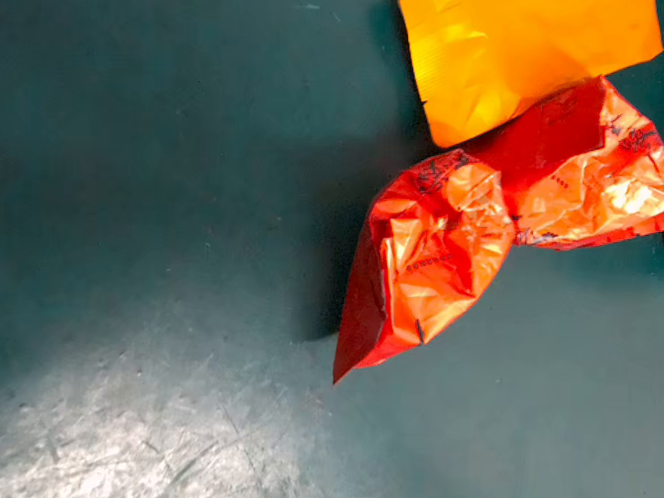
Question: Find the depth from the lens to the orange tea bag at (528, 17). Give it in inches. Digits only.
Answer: 7.3

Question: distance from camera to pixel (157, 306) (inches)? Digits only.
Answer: 5.5

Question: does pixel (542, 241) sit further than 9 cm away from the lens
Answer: yes

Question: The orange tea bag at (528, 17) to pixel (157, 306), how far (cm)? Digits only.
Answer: 16.2

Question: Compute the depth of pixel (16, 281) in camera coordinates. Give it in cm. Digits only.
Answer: 11.8

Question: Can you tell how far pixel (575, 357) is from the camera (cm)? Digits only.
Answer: 26.0

